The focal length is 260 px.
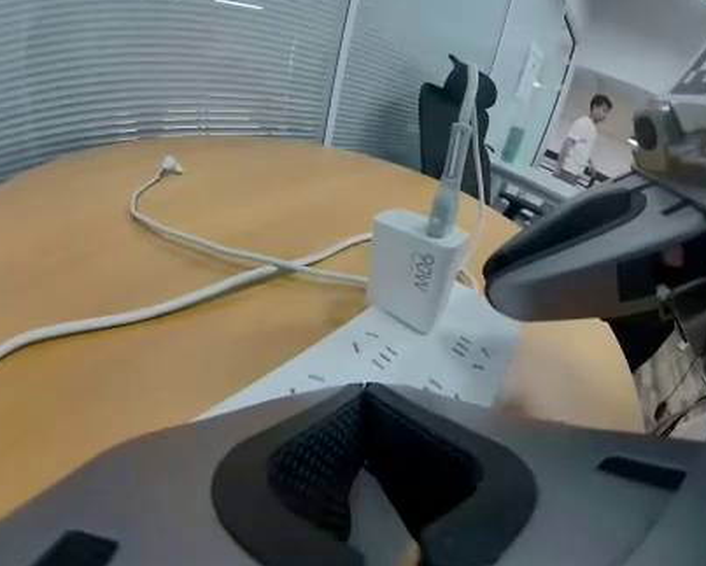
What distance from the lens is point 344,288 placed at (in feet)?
0.695

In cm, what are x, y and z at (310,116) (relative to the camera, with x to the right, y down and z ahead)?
(-15.1, -57.5, 80.7)

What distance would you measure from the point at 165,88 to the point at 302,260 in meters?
0.714

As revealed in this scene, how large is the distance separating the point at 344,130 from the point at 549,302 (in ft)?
3.306

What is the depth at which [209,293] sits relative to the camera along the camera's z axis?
171mm

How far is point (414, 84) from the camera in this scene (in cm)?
95.2

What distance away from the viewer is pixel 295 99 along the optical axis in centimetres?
73.4

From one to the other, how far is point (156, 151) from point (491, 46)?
5.629ft

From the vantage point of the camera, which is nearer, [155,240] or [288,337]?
[288,337]

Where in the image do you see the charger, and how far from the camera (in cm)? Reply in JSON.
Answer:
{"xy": [423, 270], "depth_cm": 14.0}

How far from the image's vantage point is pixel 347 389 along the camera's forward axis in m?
0.104

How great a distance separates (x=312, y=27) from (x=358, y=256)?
844 millimetres

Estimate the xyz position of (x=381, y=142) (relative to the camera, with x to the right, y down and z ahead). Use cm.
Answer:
(12.1, -61.5, 105.7)

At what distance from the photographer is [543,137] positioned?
2.431 metres

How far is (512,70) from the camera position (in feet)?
4.249

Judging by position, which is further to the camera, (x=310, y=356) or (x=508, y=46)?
(x=508, y=46)

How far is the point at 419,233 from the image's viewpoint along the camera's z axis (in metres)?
0.134

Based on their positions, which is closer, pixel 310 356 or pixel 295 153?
pixel 310 356
